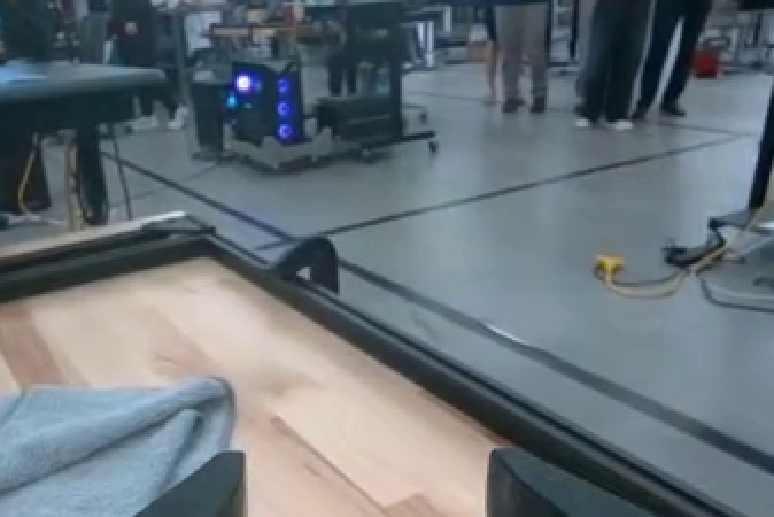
Would lining up on the cloth at 76,451 mean heading right? (Y/N)

N

Along the approach vector, what's the offset from the TCP to the cloth at 76,451? Report lengths in centimetres.

27.2 centimetres or so.

